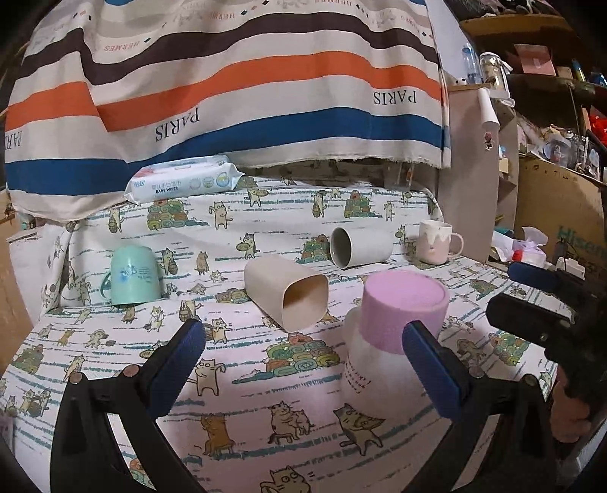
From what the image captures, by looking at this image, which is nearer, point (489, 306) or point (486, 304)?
point (489, 306)

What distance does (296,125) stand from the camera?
0.43 metres

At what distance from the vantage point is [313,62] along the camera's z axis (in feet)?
1.20

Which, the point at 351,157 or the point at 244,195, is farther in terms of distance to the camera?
the point at 351,157

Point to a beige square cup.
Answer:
(288, 290)

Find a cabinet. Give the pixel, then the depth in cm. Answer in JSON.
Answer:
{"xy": [478, 190], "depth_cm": 47.1}

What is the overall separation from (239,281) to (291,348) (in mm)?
191

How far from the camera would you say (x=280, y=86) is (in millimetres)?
382

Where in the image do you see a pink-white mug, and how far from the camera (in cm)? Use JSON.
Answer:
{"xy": [436, 243], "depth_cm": 45.7}

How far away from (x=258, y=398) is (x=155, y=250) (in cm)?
31.7

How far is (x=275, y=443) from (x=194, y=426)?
6.7cm

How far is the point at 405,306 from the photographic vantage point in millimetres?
127

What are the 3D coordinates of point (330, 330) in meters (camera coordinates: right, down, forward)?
(0.034, 0.093, 0.269)

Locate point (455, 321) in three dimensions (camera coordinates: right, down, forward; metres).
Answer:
(0.212, 0.094, 0.264)

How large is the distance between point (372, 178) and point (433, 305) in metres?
0.60

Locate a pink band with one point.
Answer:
(395, 334)

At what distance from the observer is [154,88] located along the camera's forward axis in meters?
0.29

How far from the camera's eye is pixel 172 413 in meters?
0.14

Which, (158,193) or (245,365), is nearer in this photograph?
(245,365)

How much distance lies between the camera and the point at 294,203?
443 mm

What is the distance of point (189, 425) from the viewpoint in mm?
134

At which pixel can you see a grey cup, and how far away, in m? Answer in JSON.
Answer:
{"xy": [360, 248], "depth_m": 0.424}

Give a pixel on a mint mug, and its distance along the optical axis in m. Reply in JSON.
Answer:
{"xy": [133, 279], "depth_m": 0.278}
